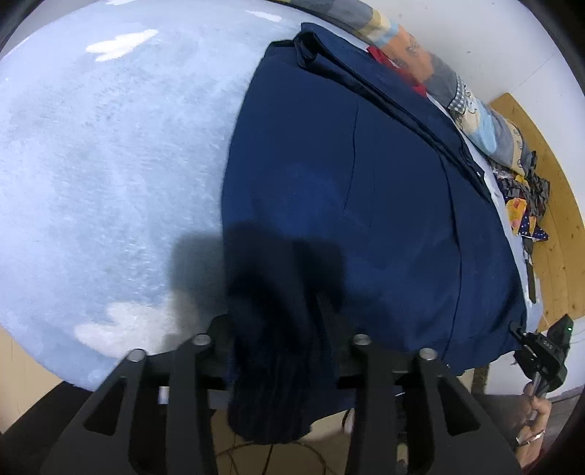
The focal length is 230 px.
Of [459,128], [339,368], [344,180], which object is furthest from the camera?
[459,128]

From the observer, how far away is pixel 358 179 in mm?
142

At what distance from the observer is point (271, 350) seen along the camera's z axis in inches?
3.58

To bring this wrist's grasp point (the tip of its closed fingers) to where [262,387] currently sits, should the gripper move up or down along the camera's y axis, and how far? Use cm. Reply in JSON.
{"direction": "down", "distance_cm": 2.8}

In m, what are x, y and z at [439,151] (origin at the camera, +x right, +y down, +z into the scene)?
(0.222, -0.122, 0.242)

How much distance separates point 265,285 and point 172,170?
7.5cm

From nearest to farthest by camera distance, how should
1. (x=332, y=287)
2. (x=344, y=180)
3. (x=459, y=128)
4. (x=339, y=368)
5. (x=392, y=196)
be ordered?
(x=339, y=368), (x=332, y=287), (x=344, y=180), (x=392, y=196), (x=459, y=128)

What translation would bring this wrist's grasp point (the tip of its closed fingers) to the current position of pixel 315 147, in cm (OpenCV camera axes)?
(2.2, -9.3, 0.4)

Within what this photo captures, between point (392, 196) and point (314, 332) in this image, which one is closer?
point (314, 332)

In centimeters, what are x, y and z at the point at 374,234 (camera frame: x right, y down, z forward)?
(6.0, -0.3, 13.7)

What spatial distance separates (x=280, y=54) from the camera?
0.580 feet

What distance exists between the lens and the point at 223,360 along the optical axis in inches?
2.63

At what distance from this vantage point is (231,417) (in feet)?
0.231

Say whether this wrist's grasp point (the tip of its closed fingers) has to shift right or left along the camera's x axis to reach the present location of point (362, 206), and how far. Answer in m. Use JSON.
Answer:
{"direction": "right", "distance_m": 0.052}

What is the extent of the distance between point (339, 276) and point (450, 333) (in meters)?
0.153

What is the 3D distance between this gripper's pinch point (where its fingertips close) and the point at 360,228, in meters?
0.064

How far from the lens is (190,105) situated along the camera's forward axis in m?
0.123

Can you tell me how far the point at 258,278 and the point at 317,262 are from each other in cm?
3.3

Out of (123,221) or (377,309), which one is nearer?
(123,221)

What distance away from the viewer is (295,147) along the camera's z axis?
0.421 feet

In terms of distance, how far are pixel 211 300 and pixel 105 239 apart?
0.193ft

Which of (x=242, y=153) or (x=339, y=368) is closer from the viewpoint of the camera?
(x=339, y=368)

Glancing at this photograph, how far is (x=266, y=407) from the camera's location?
74mm

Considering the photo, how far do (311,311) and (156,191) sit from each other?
96 millimetres

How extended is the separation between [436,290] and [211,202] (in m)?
0.185

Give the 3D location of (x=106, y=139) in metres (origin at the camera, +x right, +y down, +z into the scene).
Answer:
(-0.103, -0.058, 0.093)

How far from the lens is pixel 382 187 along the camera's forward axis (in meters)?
0.156
